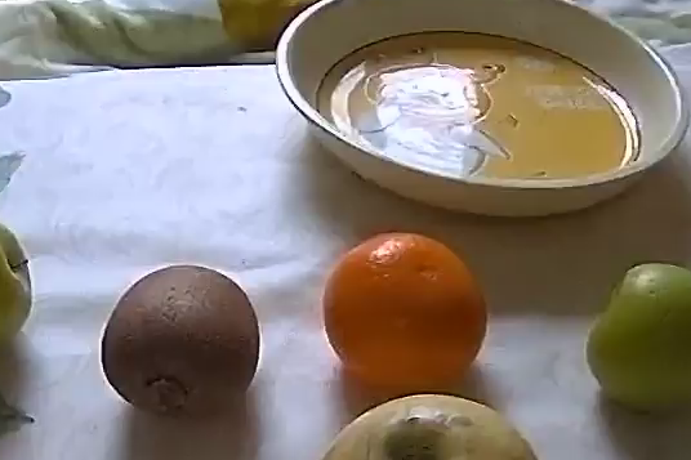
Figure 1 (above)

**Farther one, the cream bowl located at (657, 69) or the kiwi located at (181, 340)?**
The cream bowl

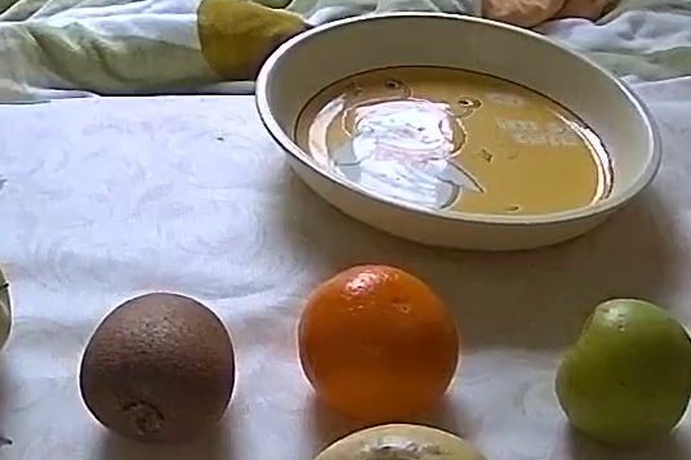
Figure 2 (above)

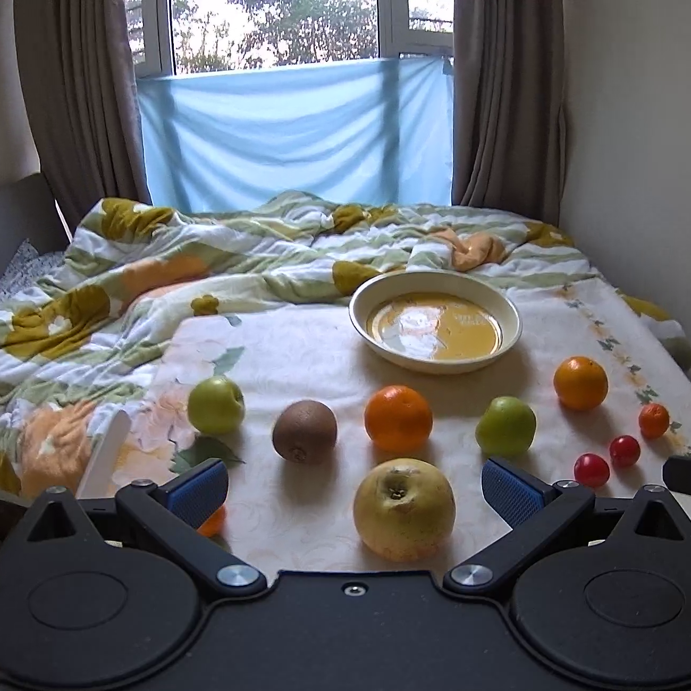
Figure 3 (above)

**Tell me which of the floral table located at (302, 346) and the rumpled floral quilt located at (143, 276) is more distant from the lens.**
The rumpled floral quilt

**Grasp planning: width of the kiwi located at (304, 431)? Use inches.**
2.1 inches

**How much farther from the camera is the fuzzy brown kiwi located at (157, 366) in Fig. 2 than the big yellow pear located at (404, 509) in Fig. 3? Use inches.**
3.5 inches

